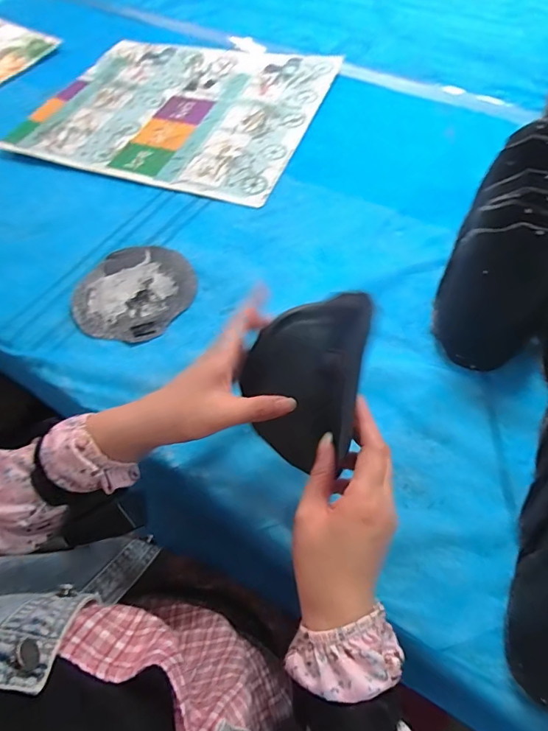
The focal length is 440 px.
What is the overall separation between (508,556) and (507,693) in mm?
94

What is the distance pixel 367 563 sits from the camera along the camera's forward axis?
28.8 cm

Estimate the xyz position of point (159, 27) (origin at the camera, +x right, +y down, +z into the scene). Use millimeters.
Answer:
(-255, -751, 987)

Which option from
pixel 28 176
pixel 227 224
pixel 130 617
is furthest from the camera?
pixel 28 176

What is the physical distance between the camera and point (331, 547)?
0.940 ft

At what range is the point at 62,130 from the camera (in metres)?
0.749

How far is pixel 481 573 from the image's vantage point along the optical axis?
1.174 ft

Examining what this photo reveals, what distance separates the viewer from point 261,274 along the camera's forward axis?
53.8 cm

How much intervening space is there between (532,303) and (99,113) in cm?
76.4

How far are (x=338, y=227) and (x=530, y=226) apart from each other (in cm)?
25.1

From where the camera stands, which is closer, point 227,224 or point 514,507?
point 514,507

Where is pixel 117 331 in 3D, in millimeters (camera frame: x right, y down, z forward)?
(-182, -40, 516)

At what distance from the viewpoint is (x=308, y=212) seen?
0.594m

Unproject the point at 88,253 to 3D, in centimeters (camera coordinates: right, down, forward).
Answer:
(-24.6, -14.9, 59.1)

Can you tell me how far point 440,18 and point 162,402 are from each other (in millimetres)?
954

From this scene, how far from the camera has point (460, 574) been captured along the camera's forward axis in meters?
0.359

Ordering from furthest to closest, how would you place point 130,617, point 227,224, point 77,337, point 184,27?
1. point 184,27
2. point 227,224
3. point 77,337
4. point 130,617

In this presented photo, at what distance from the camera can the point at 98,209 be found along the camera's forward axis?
24.94 inches

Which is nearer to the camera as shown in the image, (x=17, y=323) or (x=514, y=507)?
(x=514, y=507)

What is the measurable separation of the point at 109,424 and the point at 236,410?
0.096 metres

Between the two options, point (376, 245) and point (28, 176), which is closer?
point (376, 245)

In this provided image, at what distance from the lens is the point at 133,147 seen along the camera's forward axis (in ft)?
2.343

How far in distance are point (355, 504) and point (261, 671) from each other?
0.228 meters
